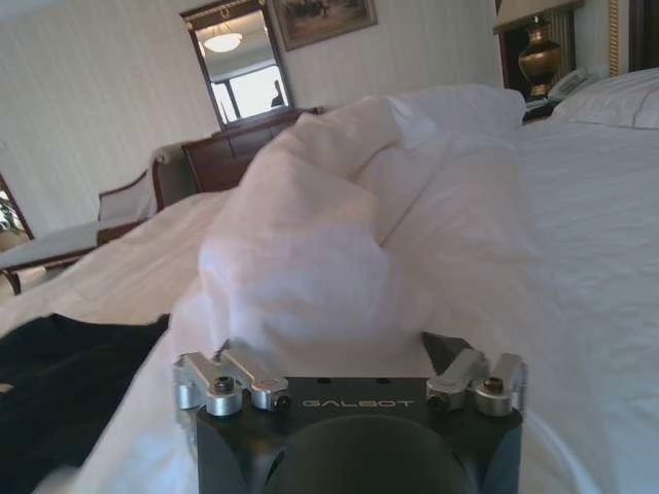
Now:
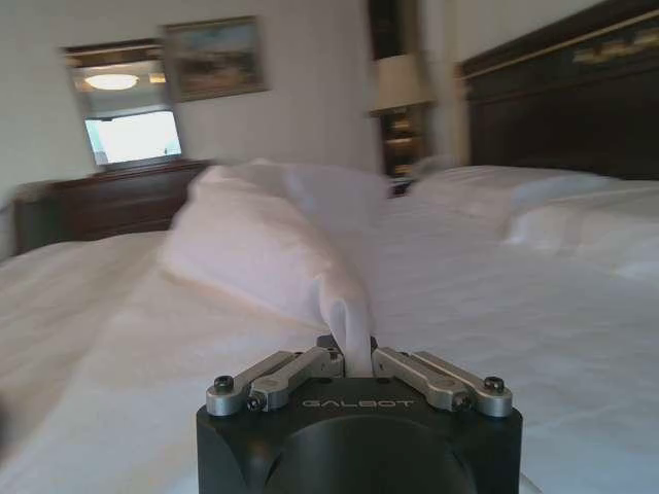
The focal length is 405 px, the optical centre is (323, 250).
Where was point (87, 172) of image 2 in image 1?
[210, 131]
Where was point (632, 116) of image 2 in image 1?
out of view
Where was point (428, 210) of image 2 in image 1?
[583, 129]
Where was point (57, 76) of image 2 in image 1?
[176, 42]
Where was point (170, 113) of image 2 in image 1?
[276, 67]
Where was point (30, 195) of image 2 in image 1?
[163, 157]
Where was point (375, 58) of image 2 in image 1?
out of view
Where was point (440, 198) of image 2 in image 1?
[597, 113]
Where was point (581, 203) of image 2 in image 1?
out of view
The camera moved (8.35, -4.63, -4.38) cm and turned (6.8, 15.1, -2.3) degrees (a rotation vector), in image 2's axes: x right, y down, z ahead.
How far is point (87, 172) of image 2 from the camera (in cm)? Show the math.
In image 1: (210, 131)
Lens distortion: small
Without the rotation = (210, 131) rotated by (-6.8, -15.1, 2.3) degrees = (93, 164)
Disparity in y = 164 - 172 = -8 px, too small to triangulate
Depth by eye ≈ 344.8 cm
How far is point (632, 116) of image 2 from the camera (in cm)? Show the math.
In image 1: out of view, so can't triangulate
Depth by eye ≈ 119.6 cm
